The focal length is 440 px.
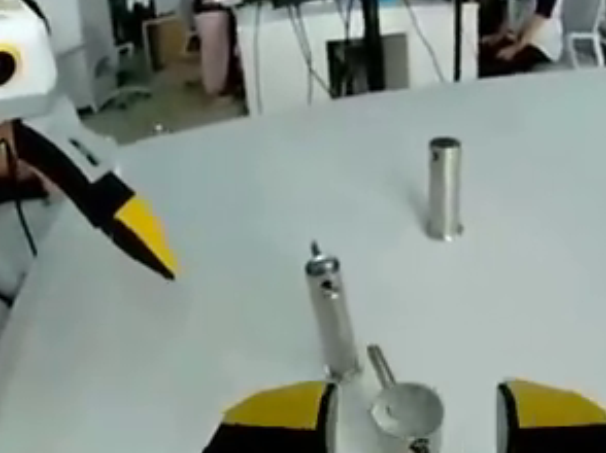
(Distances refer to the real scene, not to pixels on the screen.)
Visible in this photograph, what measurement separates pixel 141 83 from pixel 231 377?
16.537ft

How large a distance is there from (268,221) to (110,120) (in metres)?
3.98

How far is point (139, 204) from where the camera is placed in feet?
0.77

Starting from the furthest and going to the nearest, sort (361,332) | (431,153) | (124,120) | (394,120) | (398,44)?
(124,120), (398,44), (394,120), (431,153), (361,332)

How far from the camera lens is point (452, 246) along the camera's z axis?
0.27 meters

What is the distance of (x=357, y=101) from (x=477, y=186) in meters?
0.28

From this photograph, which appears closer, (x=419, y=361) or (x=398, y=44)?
(x=419, y=361)

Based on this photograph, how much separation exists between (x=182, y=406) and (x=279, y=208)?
7.25 inches

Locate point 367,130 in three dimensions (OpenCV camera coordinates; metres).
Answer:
(0.069, -0.103, 0.462)

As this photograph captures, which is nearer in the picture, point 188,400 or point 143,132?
point 188,400

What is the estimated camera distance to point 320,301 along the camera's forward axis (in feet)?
0.57

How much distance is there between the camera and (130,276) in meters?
0.29

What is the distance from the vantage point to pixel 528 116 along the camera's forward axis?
451mm

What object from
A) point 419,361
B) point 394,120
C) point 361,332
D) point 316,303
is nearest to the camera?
point 316,303

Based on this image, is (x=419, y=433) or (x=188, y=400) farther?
(x=188, y=400)

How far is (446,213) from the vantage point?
0.27m

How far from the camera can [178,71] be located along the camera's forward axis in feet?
15.33

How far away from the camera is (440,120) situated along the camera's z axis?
1.526ft

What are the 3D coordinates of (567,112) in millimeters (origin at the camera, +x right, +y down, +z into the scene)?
(318, -139, 449)

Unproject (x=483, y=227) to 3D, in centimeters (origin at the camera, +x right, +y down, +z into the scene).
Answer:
(12.2, 0.2, 28.0)

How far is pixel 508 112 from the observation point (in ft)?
1.54

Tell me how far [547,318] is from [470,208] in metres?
0.12

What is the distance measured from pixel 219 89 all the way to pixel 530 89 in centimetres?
346.6
